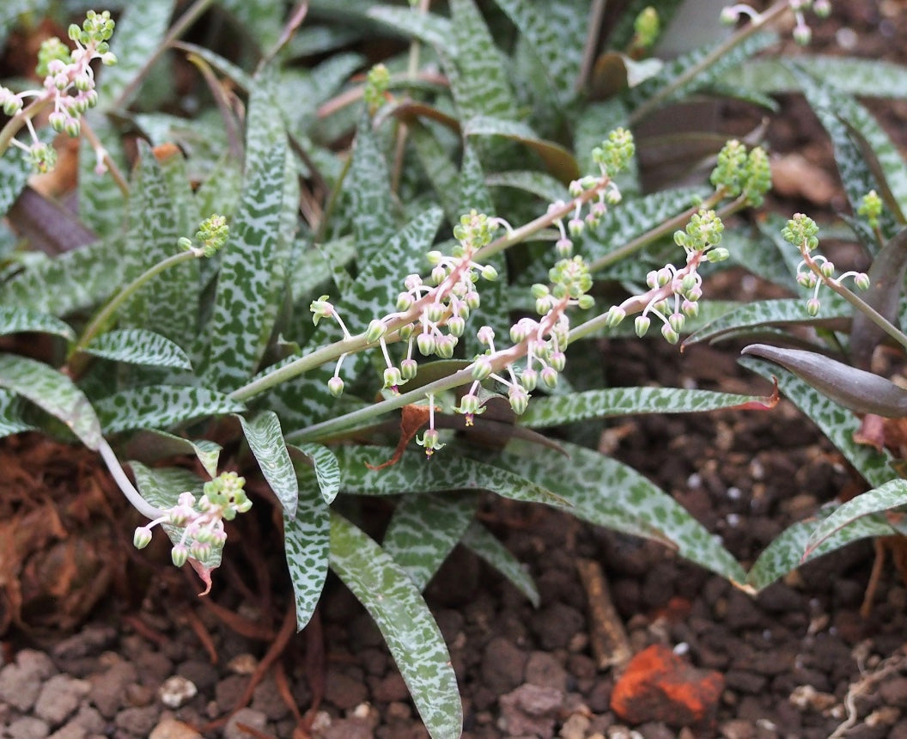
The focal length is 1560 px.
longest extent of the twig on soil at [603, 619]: 1.4 inches
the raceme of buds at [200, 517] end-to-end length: 1.1 inches
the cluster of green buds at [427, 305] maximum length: 2.2 inches
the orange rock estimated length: 1.2 inches
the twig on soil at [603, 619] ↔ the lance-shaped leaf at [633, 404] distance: 3.4 inches
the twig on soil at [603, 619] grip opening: 0.4 inches
